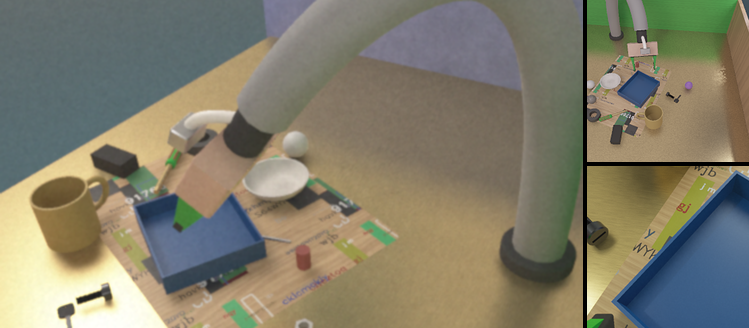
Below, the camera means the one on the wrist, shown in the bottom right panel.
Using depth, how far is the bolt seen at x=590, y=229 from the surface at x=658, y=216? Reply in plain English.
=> The bolt seen at x=590, y=229 and the surface at x=658, y=216 are 67 millimeters apart.
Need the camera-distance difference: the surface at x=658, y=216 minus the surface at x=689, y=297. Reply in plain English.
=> From the viewpoint, the surface at x=658, y=216 is farther than the surface at x=689, y=297 by approximately 40 millimeters.
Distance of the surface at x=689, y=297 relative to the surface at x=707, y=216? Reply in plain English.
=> The vector from the surface at x=707, y=216 to the surface at x=689, y=297 has a length of 84 millimeters.
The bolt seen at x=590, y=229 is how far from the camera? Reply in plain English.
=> The distance between the lens and the bolt seen at x=590, y=229 is 209 millimeters.
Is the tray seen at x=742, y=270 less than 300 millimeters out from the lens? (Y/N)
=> Y
